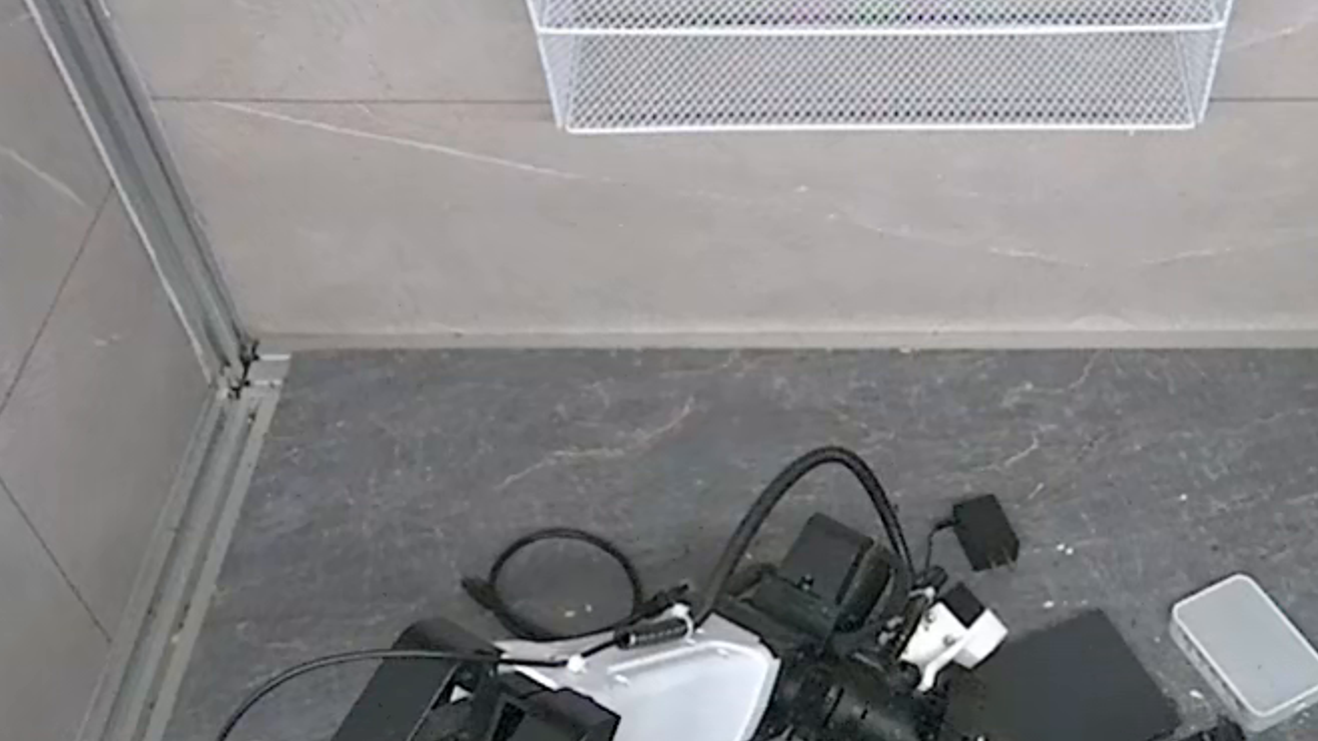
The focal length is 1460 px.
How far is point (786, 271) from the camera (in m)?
1.21
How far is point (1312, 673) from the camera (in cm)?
100.8
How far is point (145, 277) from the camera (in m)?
1.16
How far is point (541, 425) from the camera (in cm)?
117.9
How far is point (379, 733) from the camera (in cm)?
55.5
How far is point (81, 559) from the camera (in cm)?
104.8
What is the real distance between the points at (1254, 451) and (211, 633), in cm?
80.4
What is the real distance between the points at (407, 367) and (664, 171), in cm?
28.1
